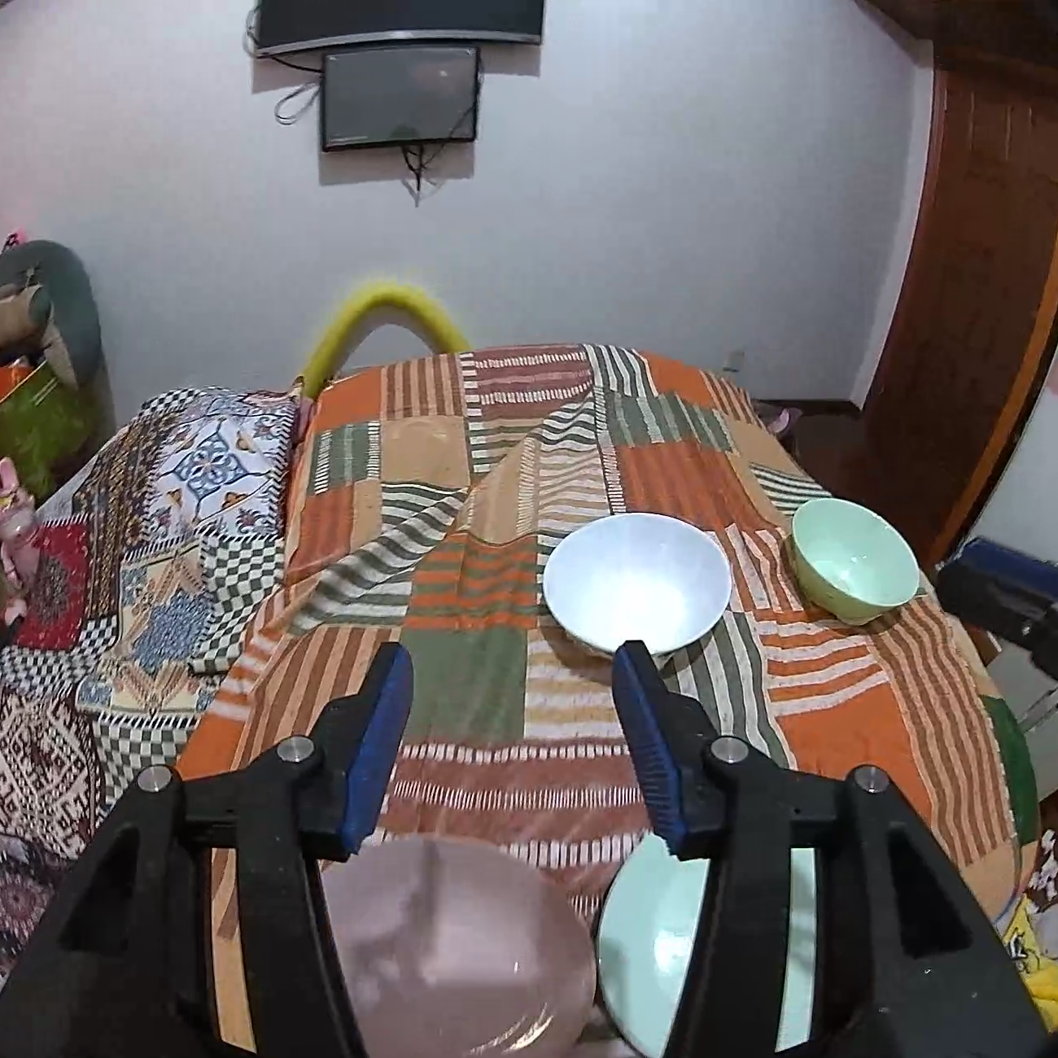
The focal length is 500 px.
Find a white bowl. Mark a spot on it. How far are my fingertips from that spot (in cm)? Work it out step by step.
Where the fingertips would meet: pixel (515, 656), depth ≈ 13.1 cm
White bowl: pixel (637, 591), depth ≈ 41.0 cm
Forward = object depth − fingertip depth = 41.0 − 13.1 = 27.9 cm
Right of the fingertips ≈ 10.2 cm
Down from the fingertips ≈ 2.0 cm
Total distance = √(forward² + right² + down²) = √(27.9² + 10.2² + 2.0²) = 29.8 cm
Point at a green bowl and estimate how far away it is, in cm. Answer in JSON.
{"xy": [853, 558], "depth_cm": 41.9}
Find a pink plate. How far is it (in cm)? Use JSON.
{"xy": [458, 953], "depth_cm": 19.6}
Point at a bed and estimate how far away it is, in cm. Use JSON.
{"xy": [881, 733], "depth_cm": 27.7}
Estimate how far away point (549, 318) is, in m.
1.436
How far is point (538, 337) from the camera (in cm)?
146.9
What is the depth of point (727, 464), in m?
0.591
